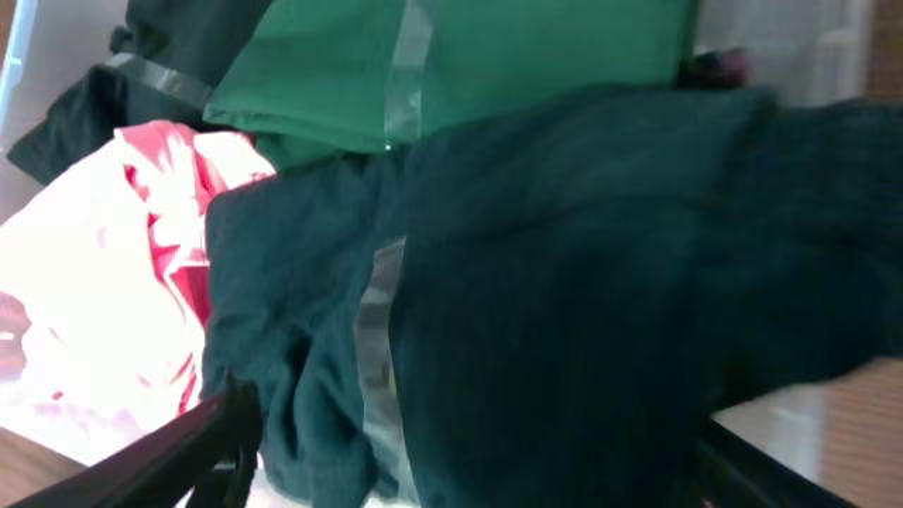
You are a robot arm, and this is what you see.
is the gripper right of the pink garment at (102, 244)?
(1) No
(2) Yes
2

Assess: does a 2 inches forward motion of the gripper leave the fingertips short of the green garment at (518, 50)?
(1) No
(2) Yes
2

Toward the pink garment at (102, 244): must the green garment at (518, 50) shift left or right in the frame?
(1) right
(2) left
2

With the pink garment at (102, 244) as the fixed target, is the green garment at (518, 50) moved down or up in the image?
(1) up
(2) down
2

